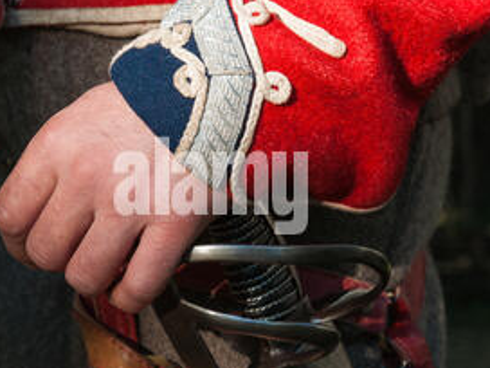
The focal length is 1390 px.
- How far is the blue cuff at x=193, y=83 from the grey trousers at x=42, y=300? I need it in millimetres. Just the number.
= 299
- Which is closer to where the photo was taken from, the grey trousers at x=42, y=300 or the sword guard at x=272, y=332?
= sword guard
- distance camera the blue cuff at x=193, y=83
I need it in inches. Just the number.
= 35.1
